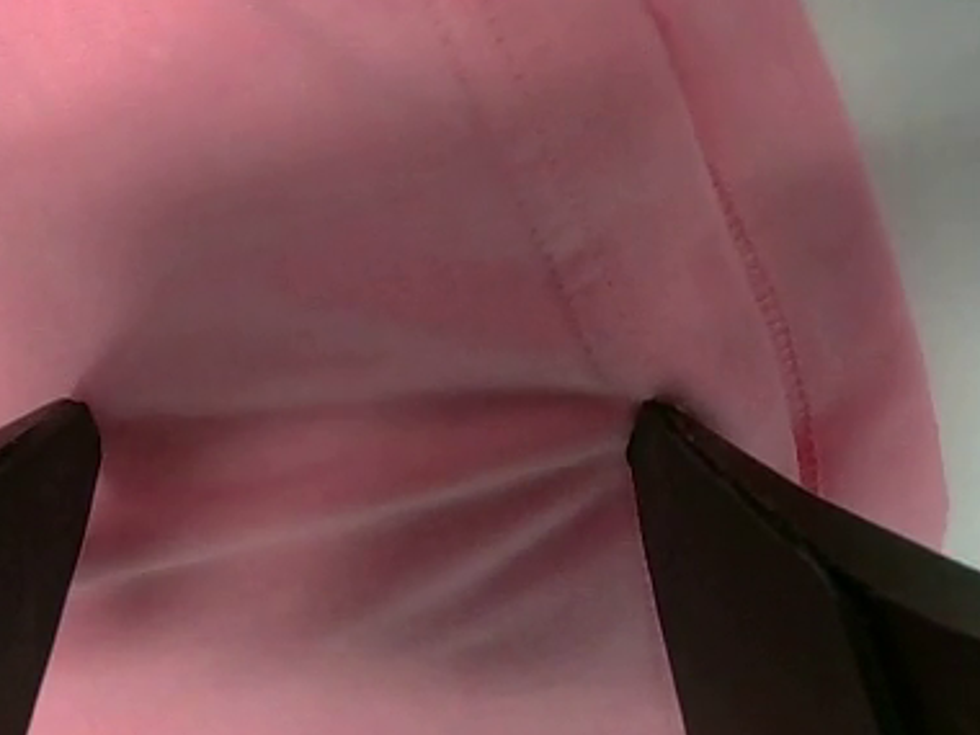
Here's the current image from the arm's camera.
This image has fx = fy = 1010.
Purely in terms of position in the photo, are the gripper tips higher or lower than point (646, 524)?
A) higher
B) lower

A) higher

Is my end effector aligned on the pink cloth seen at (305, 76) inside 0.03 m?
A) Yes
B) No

B) No

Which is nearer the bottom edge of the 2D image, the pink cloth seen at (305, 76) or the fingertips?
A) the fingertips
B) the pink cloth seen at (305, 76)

A) the fingertips

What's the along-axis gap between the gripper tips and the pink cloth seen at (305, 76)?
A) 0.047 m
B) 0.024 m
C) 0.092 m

B) 0.024 m

